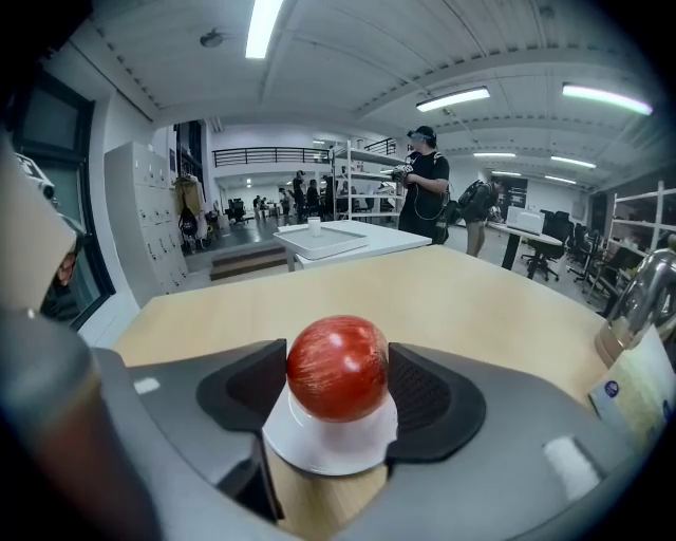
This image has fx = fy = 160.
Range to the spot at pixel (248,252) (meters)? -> 2.566 m
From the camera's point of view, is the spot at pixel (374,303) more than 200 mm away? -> yes
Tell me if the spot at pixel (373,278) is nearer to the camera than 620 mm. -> yes
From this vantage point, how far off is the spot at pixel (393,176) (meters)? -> 1.401 m
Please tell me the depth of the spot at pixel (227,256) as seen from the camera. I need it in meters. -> 2.391 m
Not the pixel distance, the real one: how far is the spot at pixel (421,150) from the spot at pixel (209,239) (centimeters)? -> 389.5 cm
